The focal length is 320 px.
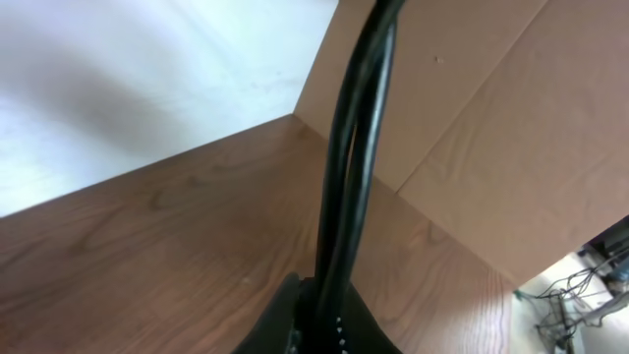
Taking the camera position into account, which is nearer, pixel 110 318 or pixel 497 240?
pixel 110 318

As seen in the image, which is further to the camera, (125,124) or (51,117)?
(125,124)

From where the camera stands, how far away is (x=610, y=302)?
7.507 ft

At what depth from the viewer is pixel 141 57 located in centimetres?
47.6

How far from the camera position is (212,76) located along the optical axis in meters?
0.63

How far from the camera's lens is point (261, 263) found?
0.58 meters

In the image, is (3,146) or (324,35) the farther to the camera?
(324,35)

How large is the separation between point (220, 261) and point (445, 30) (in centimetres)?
67.6

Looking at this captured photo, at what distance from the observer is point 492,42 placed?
26.67 inches

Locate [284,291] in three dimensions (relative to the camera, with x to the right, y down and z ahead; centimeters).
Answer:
(-0.8, 2.8, 7.9)

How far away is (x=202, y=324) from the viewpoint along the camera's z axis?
1.514ft

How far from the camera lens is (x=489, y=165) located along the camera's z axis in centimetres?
77.7

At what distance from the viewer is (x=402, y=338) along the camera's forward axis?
586mm

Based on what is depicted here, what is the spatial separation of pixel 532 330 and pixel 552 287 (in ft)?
2.06

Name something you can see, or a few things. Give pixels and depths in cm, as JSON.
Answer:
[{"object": "cardboard panel", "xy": [491, 128], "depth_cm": 74.3}, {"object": "white wall", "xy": [118, 80], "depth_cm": 46.9}]

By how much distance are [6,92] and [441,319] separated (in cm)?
79.0

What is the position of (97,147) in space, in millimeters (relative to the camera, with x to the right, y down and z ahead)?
(-356, -47, 514)

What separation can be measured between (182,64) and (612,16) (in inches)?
30.41
